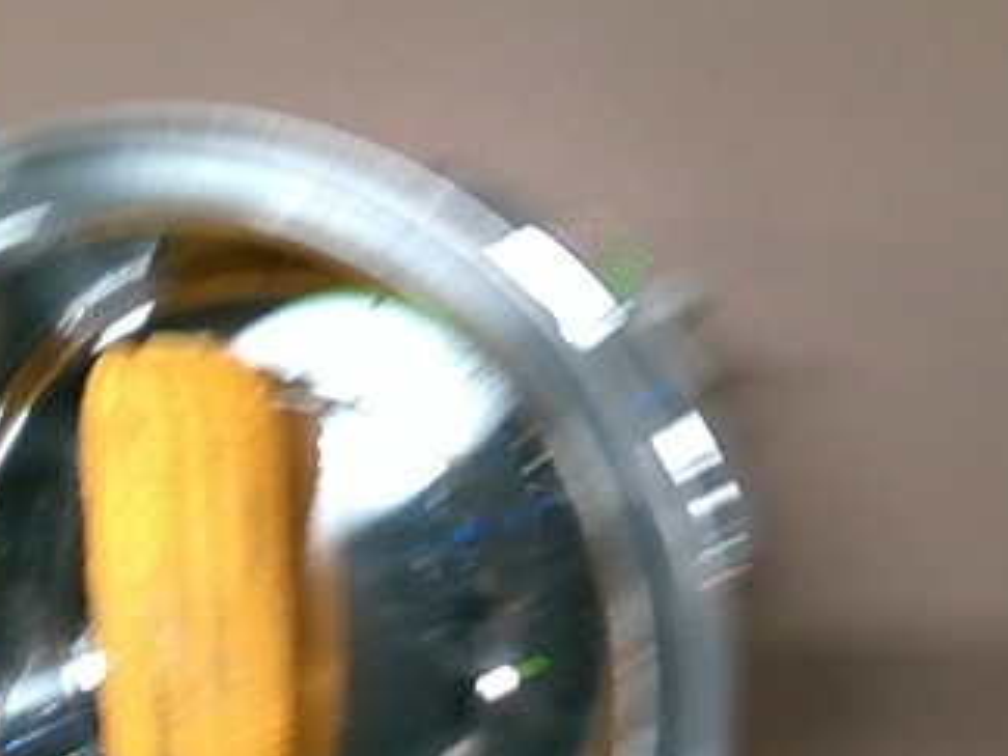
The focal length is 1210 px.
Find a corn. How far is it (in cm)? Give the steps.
Location: (194, 486)
Edges: (104, 647), (300, 647)
Size in pixels = 300 - 104 = 196 px
Real size ≈ 4.6 cm
Distance = focal length × real size / size in pixels = 1210 × 4.6 / 196 = 28.4 cm
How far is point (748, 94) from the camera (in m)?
0.36
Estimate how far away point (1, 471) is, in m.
0.32
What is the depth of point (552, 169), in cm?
37.1
